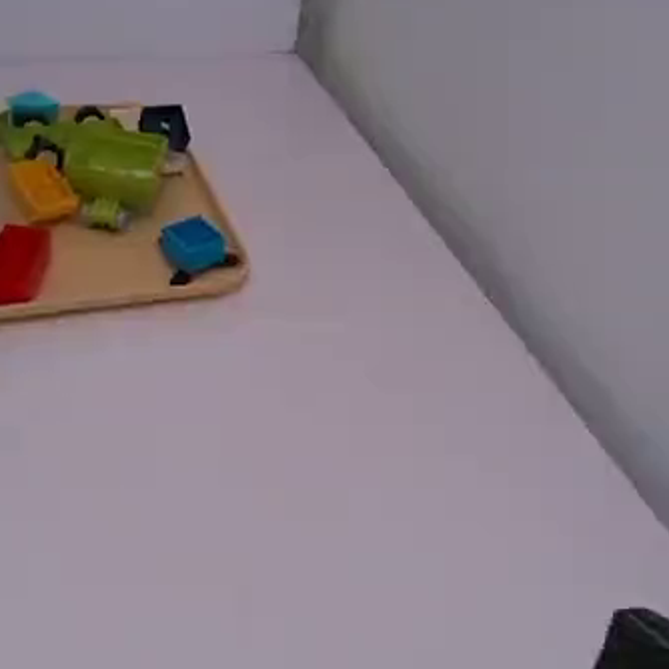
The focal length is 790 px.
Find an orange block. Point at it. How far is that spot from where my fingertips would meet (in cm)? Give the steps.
Where the fingertips would meet: pixel (228, 657), depth ≈ 9.5 cm
Orange block: pixel (43, 189), depth ≈ 57.0 cm
Ahead = object depth - fingertip depth = 57.0 - 9.5 = 47.5 cm
Right of the fingertips ≈ -13.1 cm
Down from the fingertips ≈ -16.6 cm
Straight-line distance = sqrt(ahead^2 + right^2 + down^2) = sqrt(47.5^2 + (-13.1)^2 + (-16.6)^2) = 52.0 cm
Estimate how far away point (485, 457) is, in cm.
45.8
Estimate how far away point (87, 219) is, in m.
0.57
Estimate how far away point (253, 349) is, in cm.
50.3
